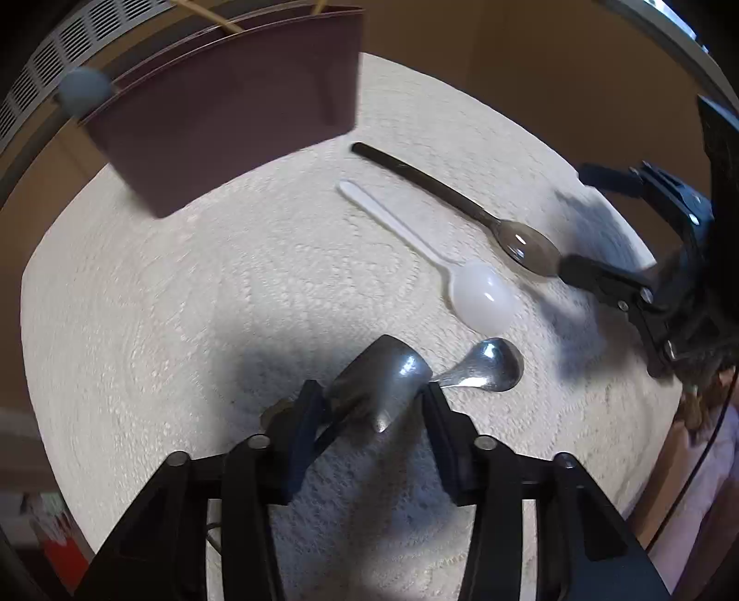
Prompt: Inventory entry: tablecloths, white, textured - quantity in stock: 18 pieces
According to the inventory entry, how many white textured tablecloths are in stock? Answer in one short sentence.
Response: There are 18 pieces in stock.

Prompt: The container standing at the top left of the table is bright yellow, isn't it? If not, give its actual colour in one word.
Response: Maroon

Prompt: What depth would a depth sensor at the camera report for the spot at pixel 500,376? Use a full sentence.
Response: The distance from the camera to the spot at pixel 500,376 is 12.3 centimeters.

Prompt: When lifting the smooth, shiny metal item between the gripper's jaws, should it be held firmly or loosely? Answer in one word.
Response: Firmly

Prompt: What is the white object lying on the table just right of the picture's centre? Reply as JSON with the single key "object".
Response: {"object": "spoon"}

Prompt: Need the closer of the white plastic spoon at 481,296 and the small metal scoop at 386,377 to the camera. Use a full sentence.
Response: Measured from the camera, the closer of the white plastic spoon at 481,296 and the small metal scoop at 386,377 is the small metal scoop.

